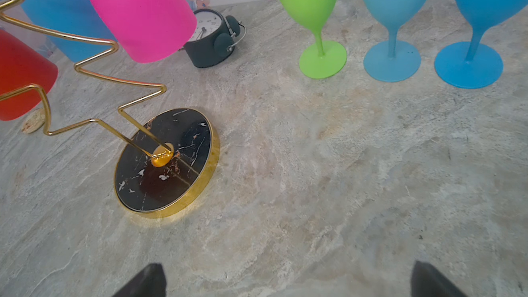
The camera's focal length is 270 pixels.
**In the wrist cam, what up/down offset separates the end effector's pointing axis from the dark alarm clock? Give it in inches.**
Up by 0.6 inches

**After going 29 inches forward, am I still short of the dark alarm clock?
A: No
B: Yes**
A

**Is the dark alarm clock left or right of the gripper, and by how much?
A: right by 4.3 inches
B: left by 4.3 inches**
B

